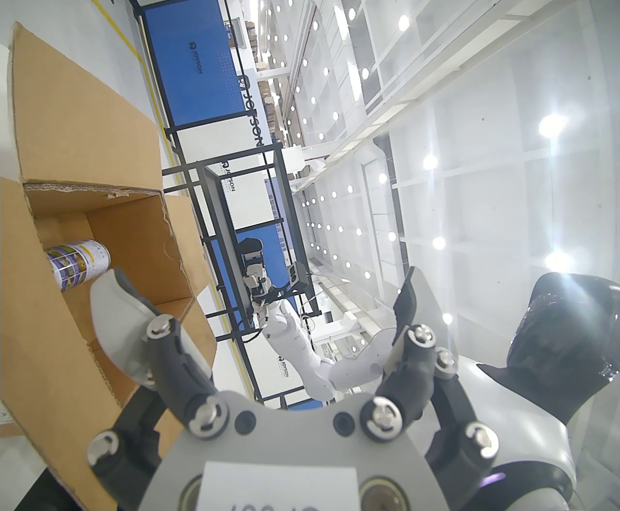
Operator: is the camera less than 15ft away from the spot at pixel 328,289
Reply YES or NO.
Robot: NO
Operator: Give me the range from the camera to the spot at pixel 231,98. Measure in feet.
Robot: 9ft
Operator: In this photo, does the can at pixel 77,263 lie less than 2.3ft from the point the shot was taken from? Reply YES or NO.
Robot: YES
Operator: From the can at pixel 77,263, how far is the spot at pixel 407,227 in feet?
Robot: 19ft
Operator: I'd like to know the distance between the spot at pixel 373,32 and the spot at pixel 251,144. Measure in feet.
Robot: 12ft
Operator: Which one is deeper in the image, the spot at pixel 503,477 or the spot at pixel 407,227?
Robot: the spot at pixel 407,227
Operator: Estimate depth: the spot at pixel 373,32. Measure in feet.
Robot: 13ft
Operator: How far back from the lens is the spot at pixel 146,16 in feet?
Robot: 8ft
